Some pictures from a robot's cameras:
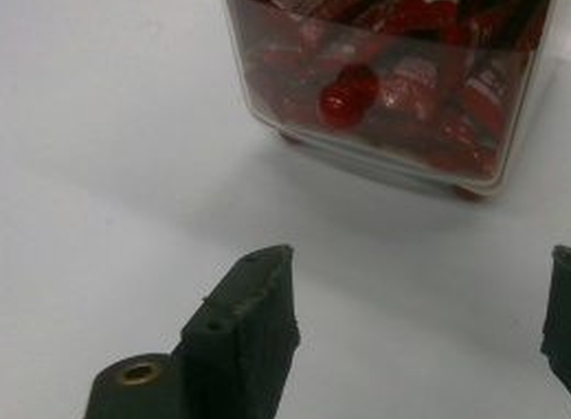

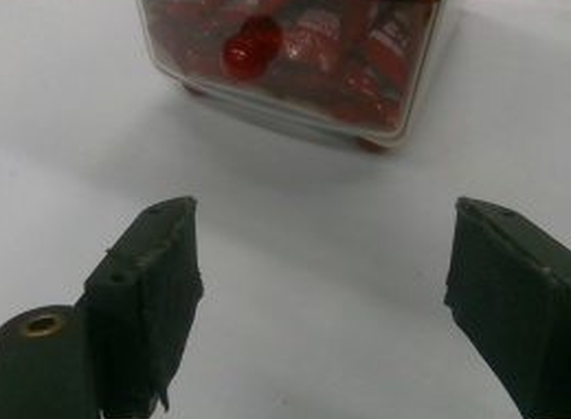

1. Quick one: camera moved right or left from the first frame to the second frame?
right
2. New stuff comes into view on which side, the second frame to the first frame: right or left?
left
